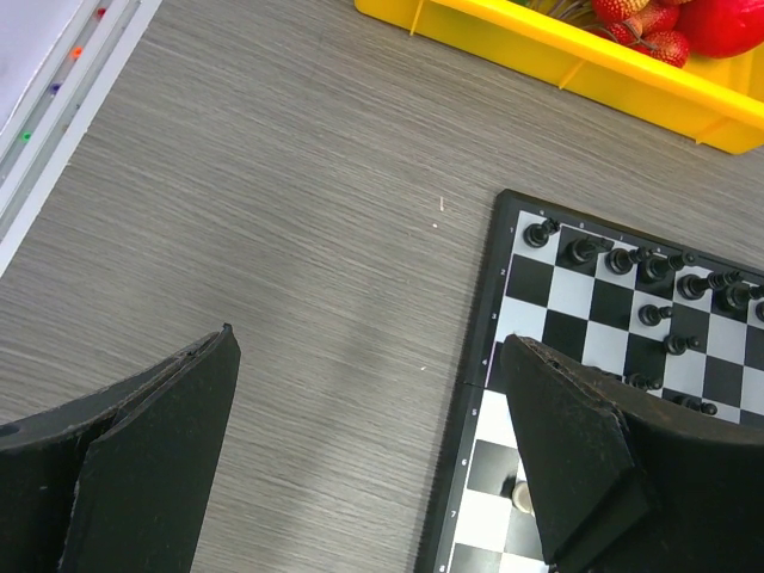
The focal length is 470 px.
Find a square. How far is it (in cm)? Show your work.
Location: (529, 283)
Edge pixels: (508, 274), (550, 286)
Size in pixels = √((550 - 508)² + (286 - 274)²) = 44 px
Real size ≈ 3.0 cm
Distance = focal length · real size / size in pixels = 470 · 3.0 / 44 = 32.0 cm
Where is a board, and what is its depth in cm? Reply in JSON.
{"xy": [579, 309], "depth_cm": 32.3}
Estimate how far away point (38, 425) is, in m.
0.076
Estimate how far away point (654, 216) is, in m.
0.365
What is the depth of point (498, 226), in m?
0.326
